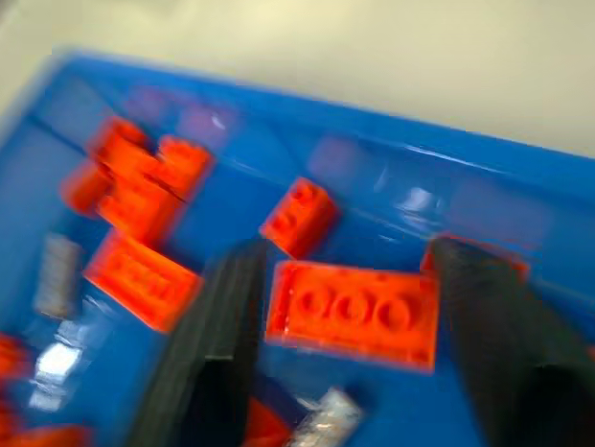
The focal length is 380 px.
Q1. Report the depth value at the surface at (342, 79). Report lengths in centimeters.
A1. 18.3 centimeters

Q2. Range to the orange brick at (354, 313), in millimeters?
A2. 117 millimeters

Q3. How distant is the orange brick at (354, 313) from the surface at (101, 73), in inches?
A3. 6.8 inches

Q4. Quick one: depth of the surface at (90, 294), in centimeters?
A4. 20.3 centimeters

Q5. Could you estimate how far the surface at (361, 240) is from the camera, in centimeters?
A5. 15.5 centimeters

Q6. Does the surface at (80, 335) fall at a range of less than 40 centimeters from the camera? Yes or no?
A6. yes

